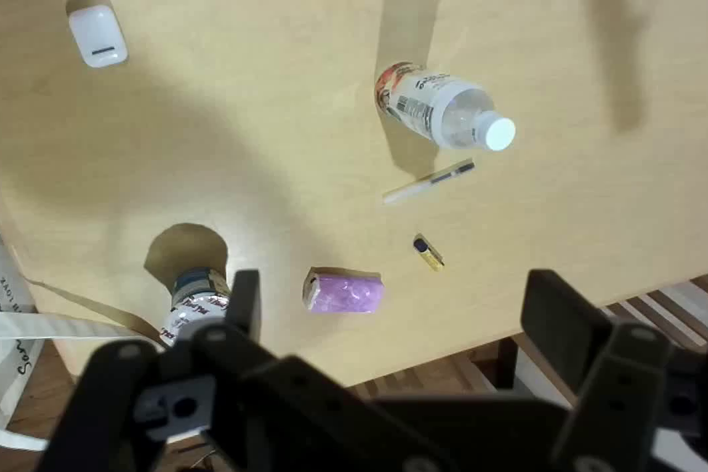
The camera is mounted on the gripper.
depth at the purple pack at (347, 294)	706mm.
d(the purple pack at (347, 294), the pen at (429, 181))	197mm.
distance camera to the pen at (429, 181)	683mm.
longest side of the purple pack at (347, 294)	121mm.
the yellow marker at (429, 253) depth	737mm.
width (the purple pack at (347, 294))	65mm.
